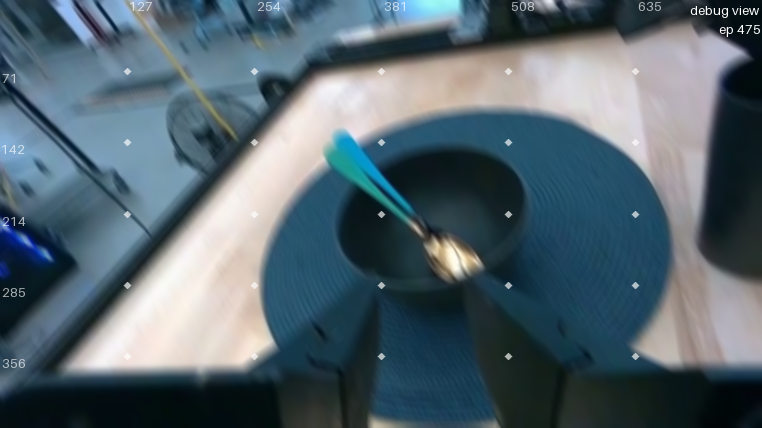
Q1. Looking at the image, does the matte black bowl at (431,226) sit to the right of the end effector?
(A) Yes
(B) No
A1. A

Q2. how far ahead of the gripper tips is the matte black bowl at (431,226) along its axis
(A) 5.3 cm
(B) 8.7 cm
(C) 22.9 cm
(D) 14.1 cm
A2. C

